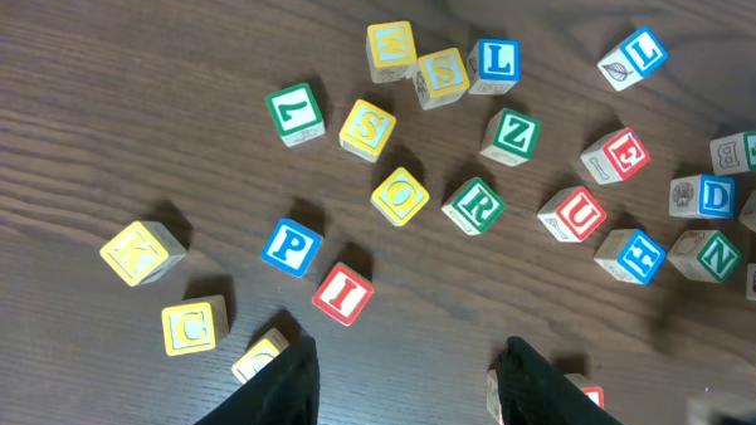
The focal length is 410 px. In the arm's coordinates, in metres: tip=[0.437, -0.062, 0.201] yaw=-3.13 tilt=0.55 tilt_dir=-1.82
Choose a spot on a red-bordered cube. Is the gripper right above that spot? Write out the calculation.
Red-bordered cube: at (345, 292)
Where the gripper would land: (362, 288)
Gap right in the image ≈ -0.011 m
Gap up in the image ≈ -0.003 m
Image right, in the arm's axes = (cos(yaw), sin(yaw)) = (cos(-3.13), sin(-3.13)) = (-1.000, -0.012)
Image up, in the arm's axes = (-sin(yaw), cos(yaw)) = (0.012, -1.000)
Move = gap right · image right + gap up · image up = -0.011 · (-1.000, -0.012) + (-0.003) · (0.012, -1.000) = (0.011, 0.003) m
New position = tip + move = (0.437, -0.062) + (0.011, 0.003) = (0.448, -0.059) m
Distance to move = √(0.011² + 0.003²) = 0.011 m
Lined up (within 0.02 m)? 0.011 < 0.02, so yes
